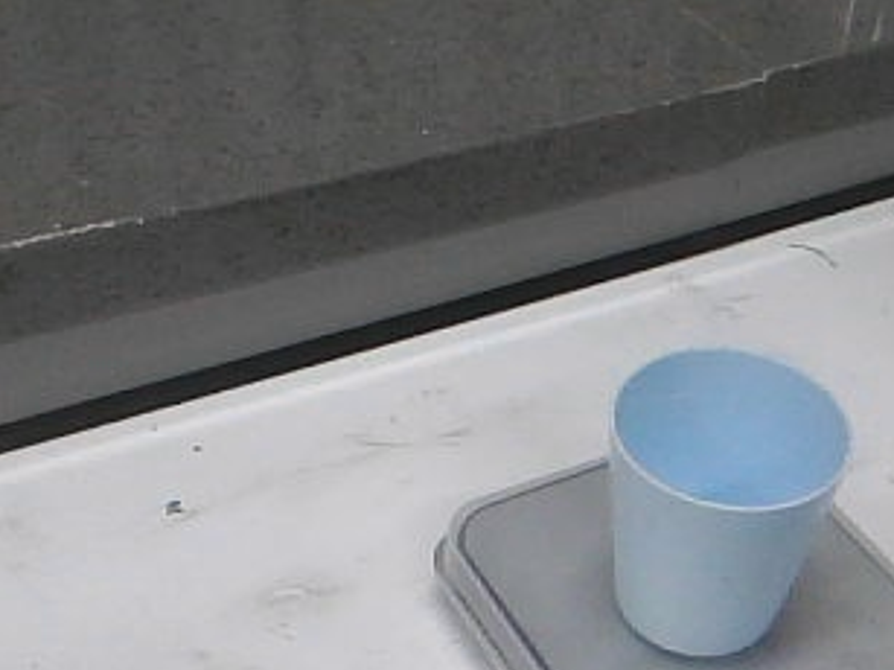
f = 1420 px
Hey, quick question: would the cup be too wide for the gripper if the fingers open to 10 cm?
A) No B) Yes
A
Does the cup need to be pushed right or left to be horizontally centred in the photo?
A) left B) right
A
